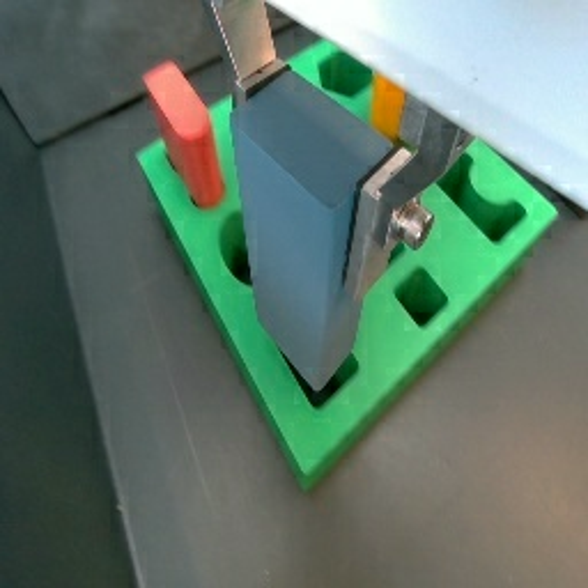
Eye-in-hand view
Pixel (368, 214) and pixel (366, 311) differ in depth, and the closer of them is pixel (368, 214).
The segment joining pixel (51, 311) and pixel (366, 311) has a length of two hundred thirty-one millimetres.
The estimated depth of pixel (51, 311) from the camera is two hundred sixty-nine millimetres.
